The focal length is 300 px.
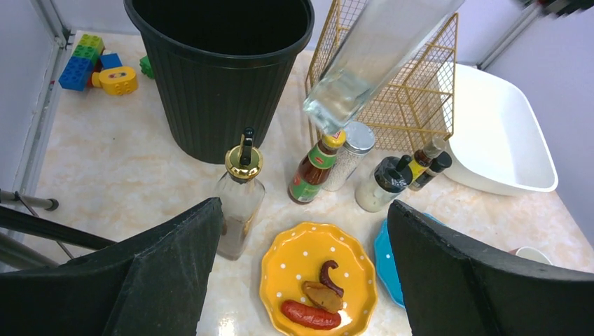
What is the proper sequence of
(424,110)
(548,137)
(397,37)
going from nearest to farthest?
(397,37) < (424,110) < (548,137)

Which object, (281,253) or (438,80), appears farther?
(438,80)

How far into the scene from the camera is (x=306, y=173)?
1.586 feet

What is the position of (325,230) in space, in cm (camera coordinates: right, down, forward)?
(4.1, 11.1, 53.6)

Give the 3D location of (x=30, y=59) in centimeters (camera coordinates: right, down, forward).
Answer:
(-50.4, -20.1, 55.6)

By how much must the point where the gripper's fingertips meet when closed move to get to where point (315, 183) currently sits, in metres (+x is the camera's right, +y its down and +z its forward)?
(0.022, 0.005, 0.344)

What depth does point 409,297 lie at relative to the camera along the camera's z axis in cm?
11.7

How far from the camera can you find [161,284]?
3.43 inches

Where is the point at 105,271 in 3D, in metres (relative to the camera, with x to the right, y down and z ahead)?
(-0.042, 0.022, 0.064)

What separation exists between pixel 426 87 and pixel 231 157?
0.58 metres

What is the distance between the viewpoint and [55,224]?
0.24 metres

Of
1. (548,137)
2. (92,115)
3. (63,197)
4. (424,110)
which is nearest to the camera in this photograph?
(63,197)

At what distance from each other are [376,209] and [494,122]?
0.52 meters

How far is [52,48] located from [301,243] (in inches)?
25.80

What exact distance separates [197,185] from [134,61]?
1.062 feet

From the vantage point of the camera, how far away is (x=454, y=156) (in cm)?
62.7

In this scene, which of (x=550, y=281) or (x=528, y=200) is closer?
(x=550, y=281)

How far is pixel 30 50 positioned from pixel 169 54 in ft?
1.39

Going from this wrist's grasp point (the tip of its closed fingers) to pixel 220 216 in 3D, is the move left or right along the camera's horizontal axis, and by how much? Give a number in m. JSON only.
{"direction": "left", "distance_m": 0.040}

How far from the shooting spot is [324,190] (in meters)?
0.60

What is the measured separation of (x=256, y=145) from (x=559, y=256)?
701 mm

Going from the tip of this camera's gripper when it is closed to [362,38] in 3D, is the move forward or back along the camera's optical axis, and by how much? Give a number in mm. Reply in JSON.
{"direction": "forward", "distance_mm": 104}

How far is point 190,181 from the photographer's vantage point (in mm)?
535

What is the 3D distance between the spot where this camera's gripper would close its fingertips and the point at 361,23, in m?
0.18

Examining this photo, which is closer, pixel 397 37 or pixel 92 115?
pixel 397 37

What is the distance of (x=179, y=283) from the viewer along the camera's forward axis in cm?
10.0

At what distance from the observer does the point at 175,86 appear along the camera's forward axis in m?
0.40
